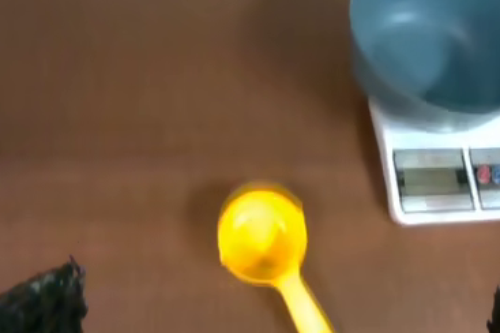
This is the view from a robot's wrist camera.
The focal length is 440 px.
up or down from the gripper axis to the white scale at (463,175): Down.
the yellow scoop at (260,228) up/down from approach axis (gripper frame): 5.3 in down.
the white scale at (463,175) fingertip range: 12.9 in.
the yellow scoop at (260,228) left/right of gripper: Left.
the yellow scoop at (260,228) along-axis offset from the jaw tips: 7.8 in.
